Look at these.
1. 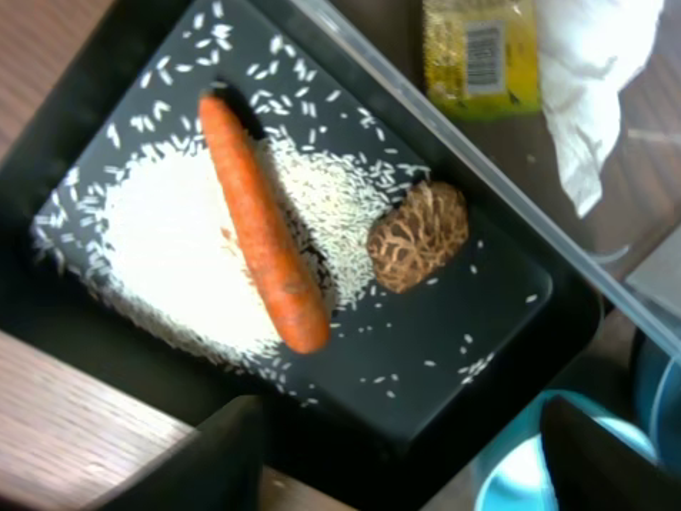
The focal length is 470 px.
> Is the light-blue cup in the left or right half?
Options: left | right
right
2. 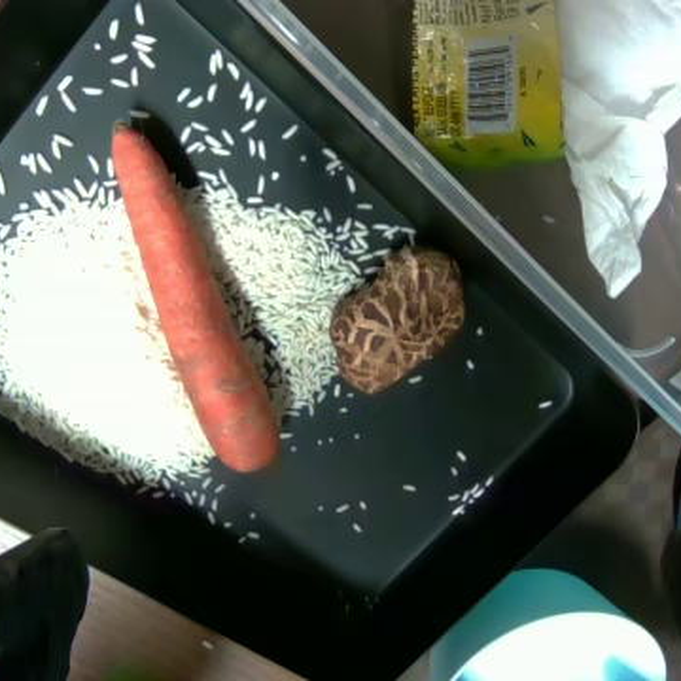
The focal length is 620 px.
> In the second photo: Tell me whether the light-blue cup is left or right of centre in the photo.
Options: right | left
right
